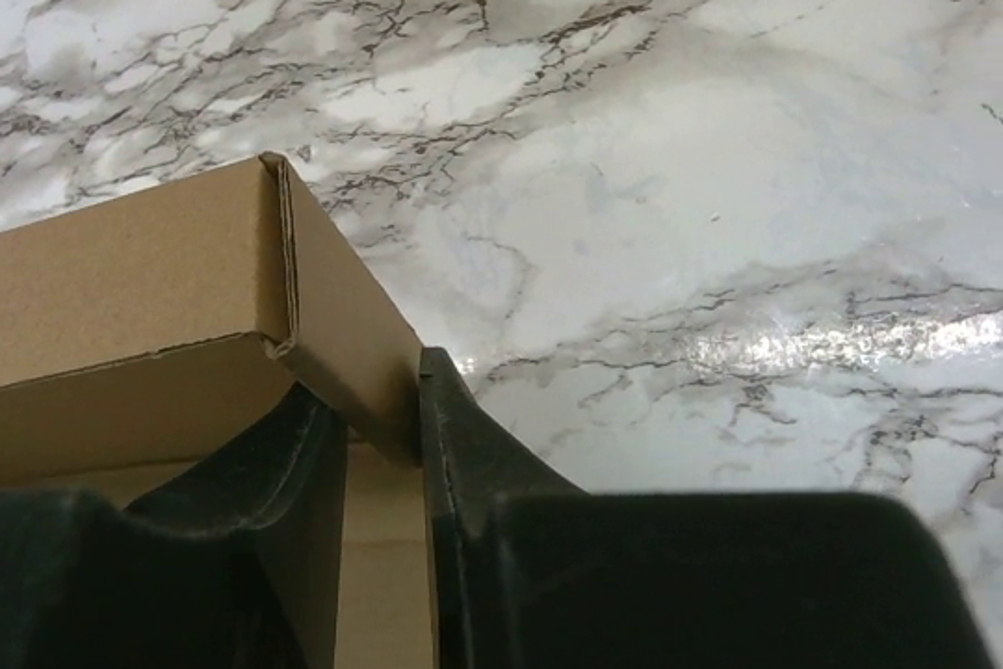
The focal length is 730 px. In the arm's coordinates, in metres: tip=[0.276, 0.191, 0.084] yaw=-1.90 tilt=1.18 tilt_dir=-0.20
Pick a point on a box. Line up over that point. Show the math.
Box: at (99, 344)
Spot straight below the gripper: (385, 369)
Error right in the picture ≈ -0.026 m
Error up in the picture ≈ -0.002 m
Picture right, in the arm's axes = (cos(yaw), sin(yaw)) = (cos(-1.90), sin(-1.90)) = (-0.323, -0.946)
Picture up, in the arm's axes = (-sin(yaw), cos(yaw)) = (0.946, -0.323)
Move = error right × picture right + error up × picture up = -0.026 × (-0.323, -0.946) + (-0.002) × (0.946, -0.323) = (0.007, 0.025) m
Goal = tip + move = (0.276, 0.191) + (0.007, 0.025) = (0.283, 0.216) m
Length of the move = √(0.007² + 0.025²) = 0.026 m
Lined up already (within 0.02 m)? 0.026 ≥ 0.02, so no
